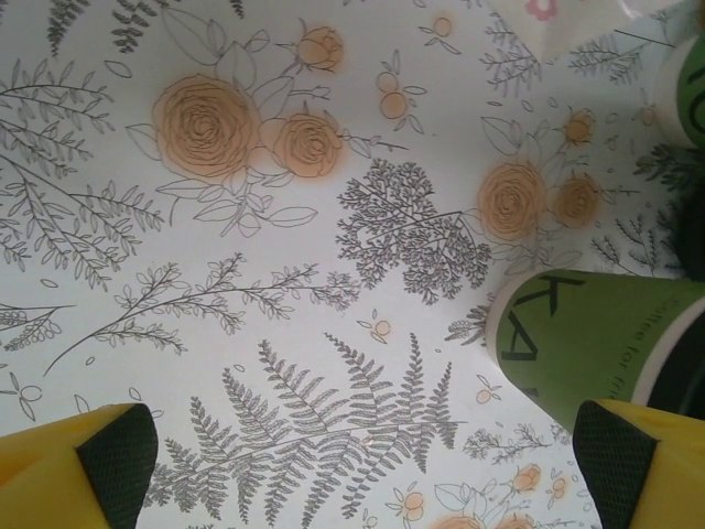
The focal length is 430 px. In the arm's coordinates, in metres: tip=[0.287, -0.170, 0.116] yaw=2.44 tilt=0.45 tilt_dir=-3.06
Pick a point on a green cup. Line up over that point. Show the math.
Green cup: at (679, 90)
Spot straight below the gripper: (285, 313)
Error right in the picture: about 0.205 m
Error up in the picture: about 0.103 m
Picture right, in the arm's axes = (cos(yaw), sin(yaw)) = (cos(2.44), sin(2.44)) = (-0.764, 0.645)
Picture up, in the arm's axes = (-sin(yaw), cos(yaw)) = (-0.645, -0.764)
Move = error right * picture right + error up * picture up = 0.205 * (-0.764, 0.645) + 0.103 * (-0.645, -0.764) = (-0.223, 0.054) m
Target = tip + move = (0.287, -0.170) + (-0.223, 0.054) = (0.064, -0.116) m
Distance to move = sqrt((-0.223)^2 + 0.054^2) = 0.229 m
Already lined up (within 0.02 m)? 0.229 >= 0.02, so no
